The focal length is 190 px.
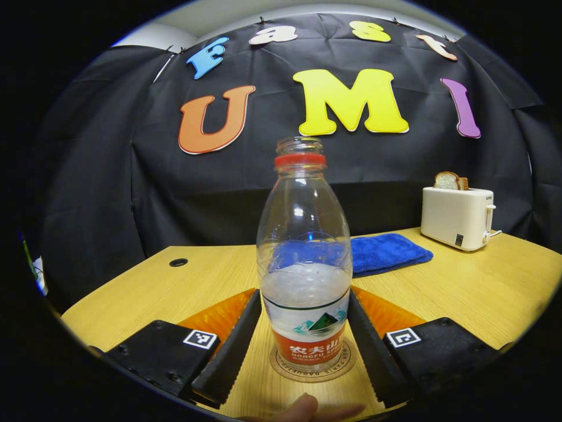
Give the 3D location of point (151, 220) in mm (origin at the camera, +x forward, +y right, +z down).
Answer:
(584, -497, 39)

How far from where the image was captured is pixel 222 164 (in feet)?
1.707

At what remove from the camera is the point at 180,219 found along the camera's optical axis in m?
0.567

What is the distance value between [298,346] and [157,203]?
68.2 cm

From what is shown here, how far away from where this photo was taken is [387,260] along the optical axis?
0.281 m

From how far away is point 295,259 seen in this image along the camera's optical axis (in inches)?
3.58

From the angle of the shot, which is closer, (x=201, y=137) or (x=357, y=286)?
(x=357, y=286)

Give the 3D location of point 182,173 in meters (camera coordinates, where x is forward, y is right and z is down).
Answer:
(0.534, -0.323, -0.138)

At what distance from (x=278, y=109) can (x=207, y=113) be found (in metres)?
0.254

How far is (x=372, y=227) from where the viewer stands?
49.0 cm

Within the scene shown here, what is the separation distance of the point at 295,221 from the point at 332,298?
0.053 m

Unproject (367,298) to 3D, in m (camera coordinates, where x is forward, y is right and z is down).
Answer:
(0.107, 0.059, 0.071)

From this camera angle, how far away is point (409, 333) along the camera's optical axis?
5.3cm

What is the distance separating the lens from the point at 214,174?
52.4 centimetres

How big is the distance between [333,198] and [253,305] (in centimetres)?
10.0

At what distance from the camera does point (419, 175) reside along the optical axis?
41.8cm

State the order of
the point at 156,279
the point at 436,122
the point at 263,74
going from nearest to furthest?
the point at 156,279, the point at 436,122, the point at 263,74

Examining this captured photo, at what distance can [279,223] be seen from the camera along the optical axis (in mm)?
97

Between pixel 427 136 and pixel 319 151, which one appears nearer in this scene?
pixel 319 151

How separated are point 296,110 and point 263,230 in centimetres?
51.6

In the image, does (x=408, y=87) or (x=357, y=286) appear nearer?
(x=357, y=286)

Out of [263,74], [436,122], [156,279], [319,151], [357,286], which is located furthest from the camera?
[263,74]

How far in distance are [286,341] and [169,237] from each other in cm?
64.1
